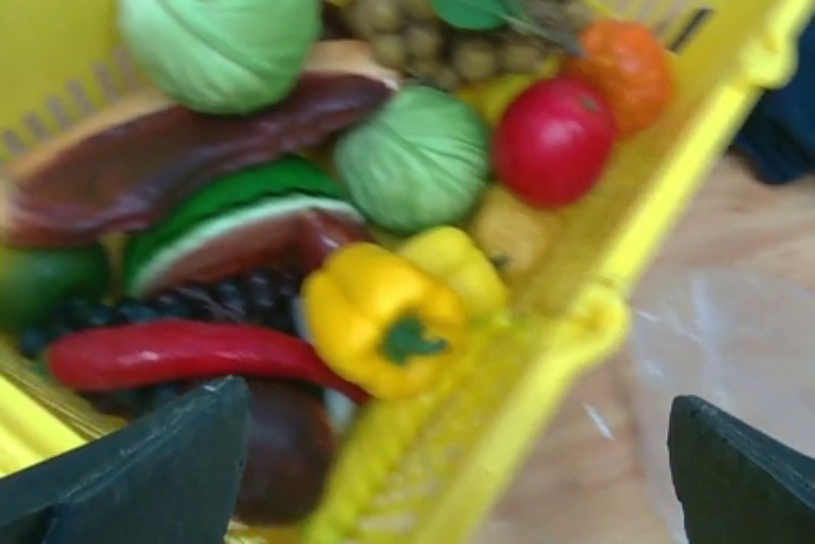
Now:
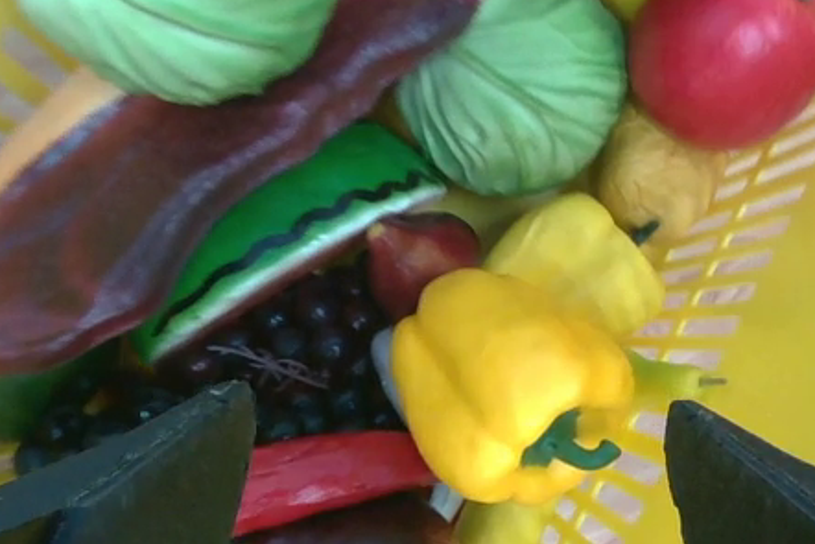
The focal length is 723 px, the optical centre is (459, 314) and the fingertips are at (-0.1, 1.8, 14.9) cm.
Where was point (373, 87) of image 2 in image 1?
[319, 128]
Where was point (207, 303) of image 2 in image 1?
[185, 237]
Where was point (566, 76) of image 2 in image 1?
[447, 145]
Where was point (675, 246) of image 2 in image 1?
[521, 278]
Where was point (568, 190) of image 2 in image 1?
[446, 225]
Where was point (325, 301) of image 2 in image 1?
[263, 274]
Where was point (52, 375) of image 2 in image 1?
[67, 277]
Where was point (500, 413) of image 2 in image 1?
[368, 301]
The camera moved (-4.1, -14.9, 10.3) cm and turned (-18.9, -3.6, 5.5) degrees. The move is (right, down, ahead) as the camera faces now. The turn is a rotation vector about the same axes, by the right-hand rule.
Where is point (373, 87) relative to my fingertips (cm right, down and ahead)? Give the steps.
Same point in image 1: (319, 128)
Lens distortion: small
Without the rotation = (319, 128) rotated by (18.9, 3.6, -5.5) degrees = (316, -141)
Parallax in y = -141 − 87 = -228 px
Pixels from centre = -141 − 314 = -455 px
Depth = (focal length × move down − pixels from centre × move ahead) ÷ parallax = (723 × (-14.9) − (-455) × 10.3) ÷ (-228) = (-10772.7 − (-4686.5)) ÷ (-228) = -6086.2 ÷ (-228) = 26.7 cm
Right of the camera = (x − centre x) × depth ÷ focal length = (373 − 459) × 26.7 ÷ 723 = -3.2 cm
Down from the camera = (y − centre y) × depth ÷ focal length = (87 − 314) × 26.7 ÷ 723 = -8.4 cm
From the fingertips = (right, down, depth) − fingertips = (-3.2, -8.4, 26.7) − (-0.1, 1.8, 14.9) = (-3.1, -10.2, 11.8) cm
Between the fingers? no
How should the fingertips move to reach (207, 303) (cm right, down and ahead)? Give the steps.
Same point in image 1: (185, 237)
Lens distortion: small
Without the rotation = (185, 237) rotated by (18.9, 3.6, -5.5) degrees = (196, 10)
Parallax in y = 10 − 303 = -293 px
Pixels from centre = 10 − 314 = -304 px
Depth = (focal length × move down − pixels from centre × move ahead) ÷ parallax = (723 × (-14.9) − (-304) × 10.3) ÷ (-293) = (-10772.7 − (-3131.2)) ÷ (-293) = -7641.5 ÷ (-293) = 26.1 cm
Right of the camera = (x − centre x) × depth ÷ focal length = (207 − 459) × 26.1 ÷ 723 = -9.1 cm
Down from the camera = (y − centre y) × depth ÷ focal length = (303 − 314) × 26.1 ÷ 723 = -0.4 cm
From the fingertips = (right, down, depth) − fingertips = (-9.1, -0.4, 26.1) − (-0.1, 1.8, 14.9) = (-9.0, -2.2, 11.2) cm
Between the fingers? no
